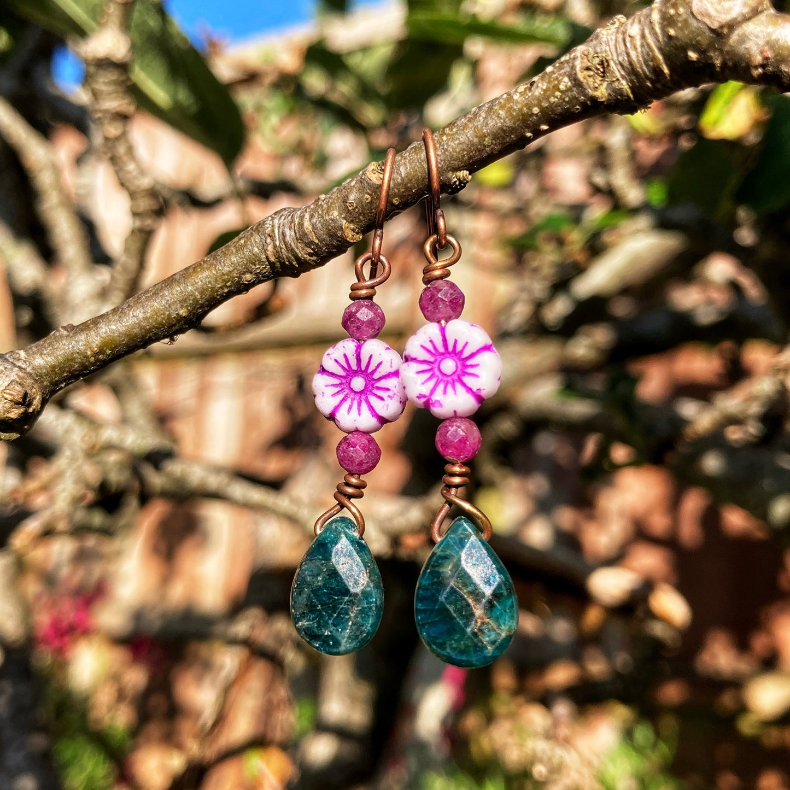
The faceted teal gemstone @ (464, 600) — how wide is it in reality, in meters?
0.009m

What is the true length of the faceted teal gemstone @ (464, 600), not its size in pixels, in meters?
0.013m, roughly.

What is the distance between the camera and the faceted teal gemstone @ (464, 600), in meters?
Looks like 0.094m.

